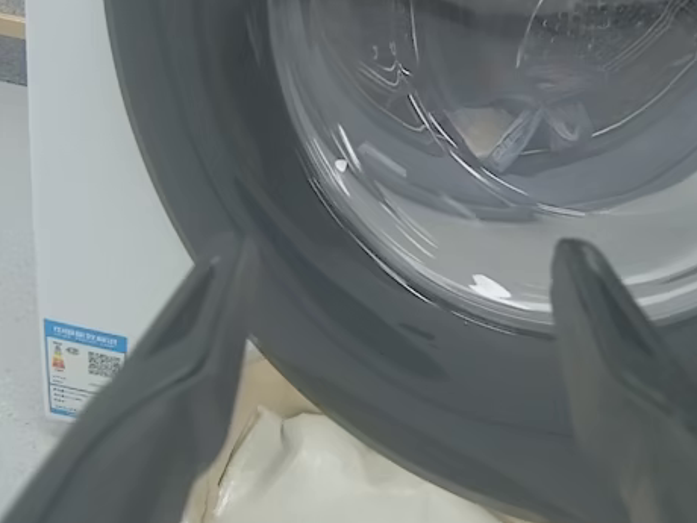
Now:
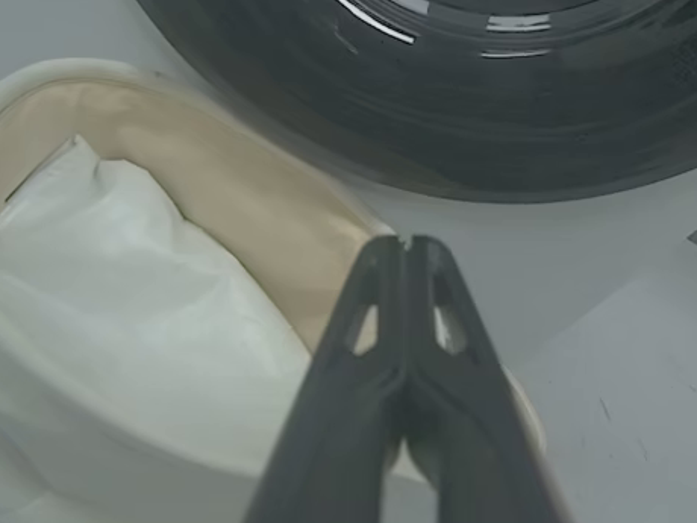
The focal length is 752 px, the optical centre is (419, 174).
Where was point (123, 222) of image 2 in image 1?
[320, 470]
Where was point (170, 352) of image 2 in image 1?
out of view
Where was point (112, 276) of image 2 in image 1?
out of view
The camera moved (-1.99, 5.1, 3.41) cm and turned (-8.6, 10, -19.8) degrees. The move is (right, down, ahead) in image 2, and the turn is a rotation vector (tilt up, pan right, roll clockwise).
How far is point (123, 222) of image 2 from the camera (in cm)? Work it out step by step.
Match in image 1: (320, 470)
Lens distortion: small
Corrected for the turn = (320, 470) rotated by (8.6, -10, 19.8) degrees = (114, 286)
Parallax in y = 286 − 222 = 64 px
Pixels from centre = 286 − 174 = 112 px
Depth = (focal length × move down − pixels from centre × move ahead) ÷ parallax = (752 × 5.1 − 112 × 3.41) ÷ 64 = (3835.2 − 381.92) ÷ 64 = 3453.28 ÷ 64 = 54.0 cm
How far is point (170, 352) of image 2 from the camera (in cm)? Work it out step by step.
Match in image 1: out of view, so can't triangulate
Depth by eye ≈ 51.6 cm
